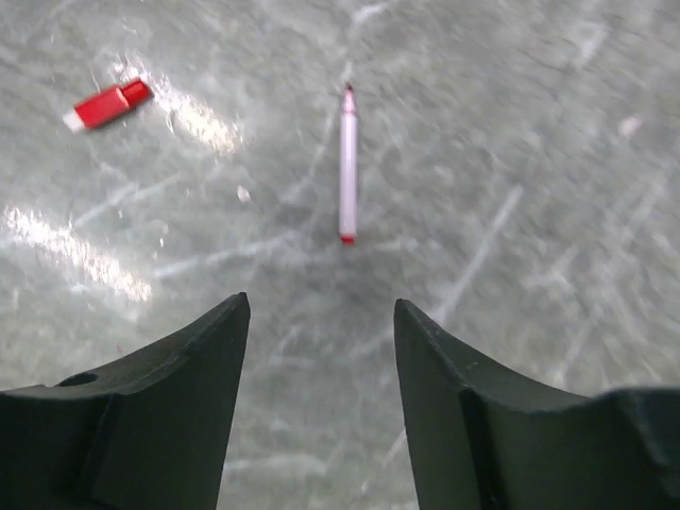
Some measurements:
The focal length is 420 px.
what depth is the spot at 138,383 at Approx. 7.2 centimeters
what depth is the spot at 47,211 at Approx. 21.2 centimeters
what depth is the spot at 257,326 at Approx. 24.8 centimeters
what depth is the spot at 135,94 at Approx. 20.1 centimeters
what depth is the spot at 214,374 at Approx. 10.7 centimeters
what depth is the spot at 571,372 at Approx. 30.5 centimeters
